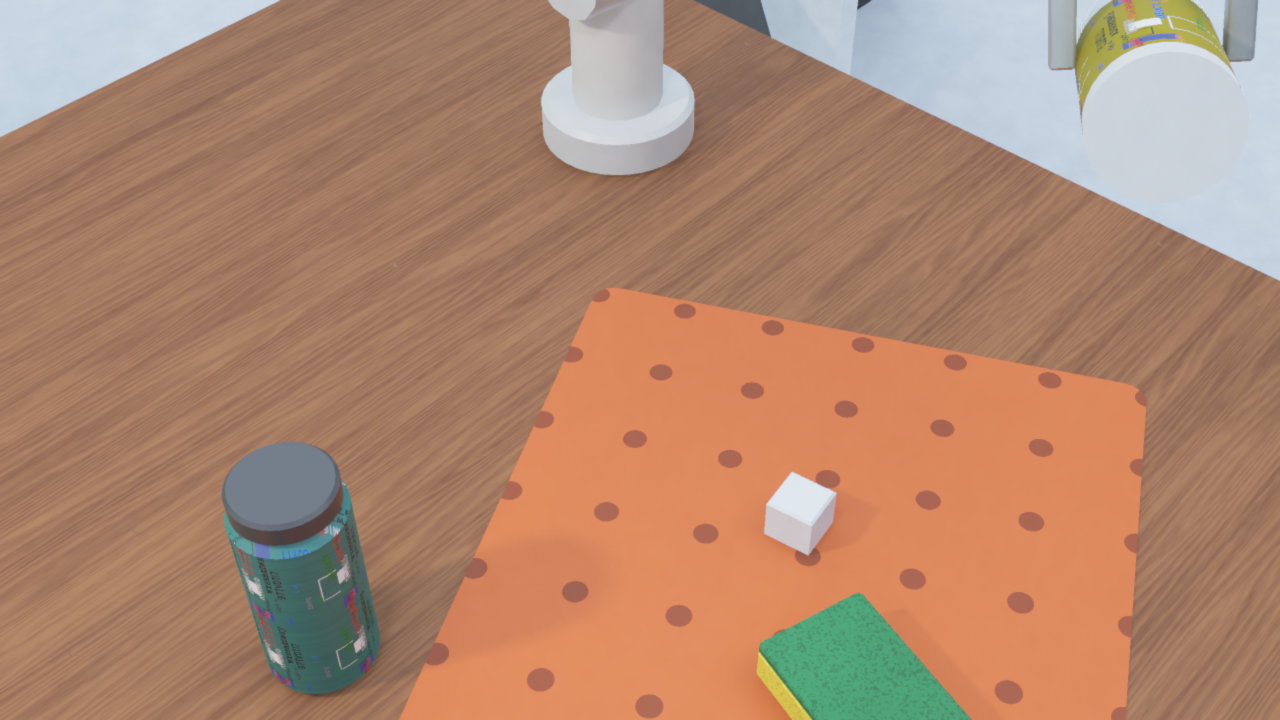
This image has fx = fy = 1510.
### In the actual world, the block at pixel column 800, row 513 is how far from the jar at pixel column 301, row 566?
11.0 inches

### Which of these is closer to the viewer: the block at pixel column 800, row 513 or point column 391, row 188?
the block at pixel column 800, row 513

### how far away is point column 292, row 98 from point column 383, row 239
7.7 inches

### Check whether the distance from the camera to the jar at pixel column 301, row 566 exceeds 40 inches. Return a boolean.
false

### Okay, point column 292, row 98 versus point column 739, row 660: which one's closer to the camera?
point column 739, row 660

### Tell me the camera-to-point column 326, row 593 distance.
28.9 inches

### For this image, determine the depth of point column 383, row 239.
41.6 inches

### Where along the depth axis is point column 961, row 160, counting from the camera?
43.9 inches

